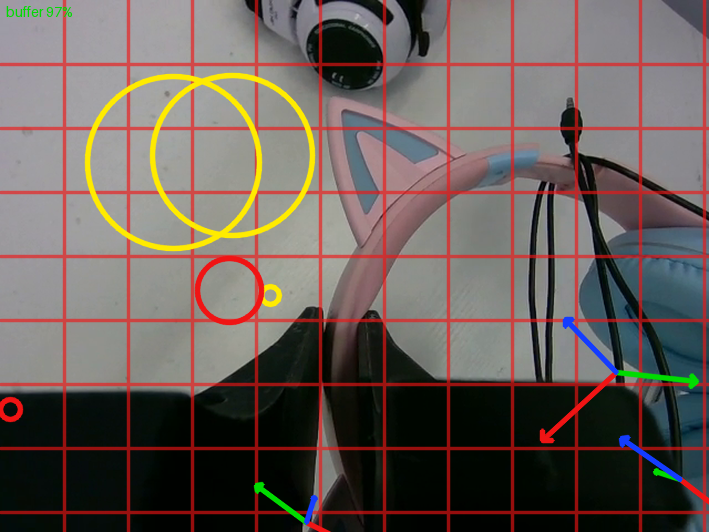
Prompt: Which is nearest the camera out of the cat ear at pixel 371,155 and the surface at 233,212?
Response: cat ear at pixel 371,155

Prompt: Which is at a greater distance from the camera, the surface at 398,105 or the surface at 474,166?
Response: surface at 398,105

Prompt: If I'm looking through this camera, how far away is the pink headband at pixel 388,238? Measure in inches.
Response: 5.4

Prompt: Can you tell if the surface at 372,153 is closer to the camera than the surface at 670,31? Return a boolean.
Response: True

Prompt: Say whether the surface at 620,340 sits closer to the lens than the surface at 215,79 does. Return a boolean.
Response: True

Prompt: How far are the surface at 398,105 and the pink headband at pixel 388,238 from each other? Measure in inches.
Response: 12.3

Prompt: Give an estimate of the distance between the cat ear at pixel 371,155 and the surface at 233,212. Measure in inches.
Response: 9.1

